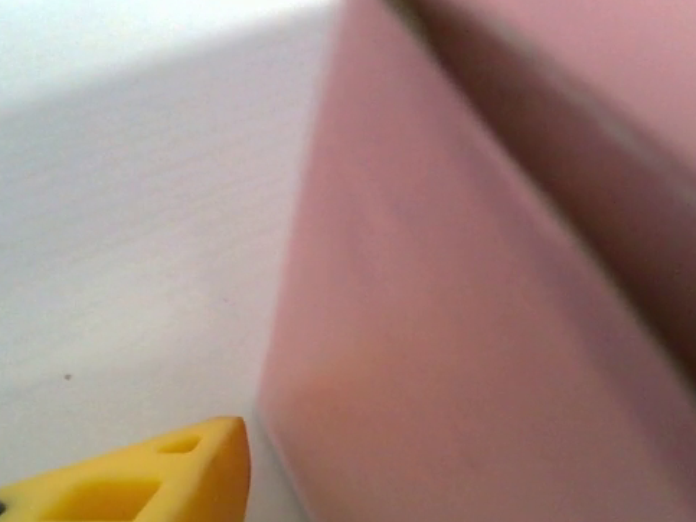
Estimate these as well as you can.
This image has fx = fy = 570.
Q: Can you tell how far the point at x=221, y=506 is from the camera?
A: 7.8 cm
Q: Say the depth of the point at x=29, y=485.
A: 7.1 cm
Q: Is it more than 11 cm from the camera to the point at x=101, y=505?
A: no
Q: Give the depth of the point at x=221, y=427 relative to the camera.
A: 8.7 cm
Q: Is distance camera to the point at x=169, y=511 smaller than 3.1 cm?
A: no
